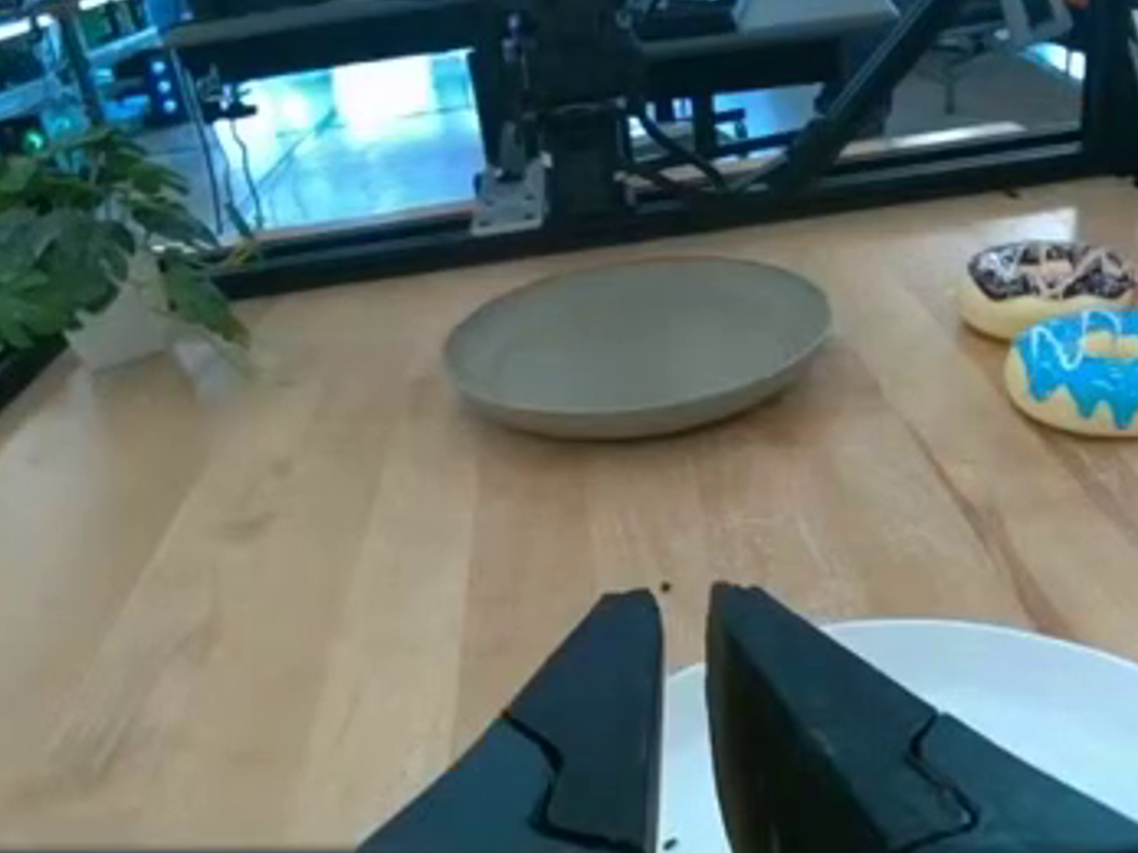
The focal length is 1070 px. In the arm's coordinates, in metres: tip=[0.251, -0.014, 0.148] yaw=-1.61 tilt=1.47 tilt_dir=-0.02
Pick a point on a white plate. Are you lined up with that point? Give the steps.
White plate: at (1057, 713)
Spot straight below the gripper: below the picture
Error right in the picture ~ 0.101 m
Error up in the picture ~ 0.133 m
Picture right, in the arm's axes = (cos(yaw), sin(yaw)) = (cos(-1.61), sin(-1.61)) = (-0.039, -0.999)
Picture up, in the arm's axes = (-sin(yaw), cos(yaw)) = (0.999, -0.039)
Move = error right * picture right + error up * picture up = 0.101 * (-0.039, -0.999) + 0.133 * (0.999, -0.039) = (0.129, -0.106) m
New position = tip + move = (0.251, -0.014) + (0.129, -0.106) = (0.380, -0.120) m
Length of the move = sqrt(0.129**2 + (-0.106)**2) = 0.167 m
Lined up (within 0.02 m)? 0.167 >= 0.02, so no
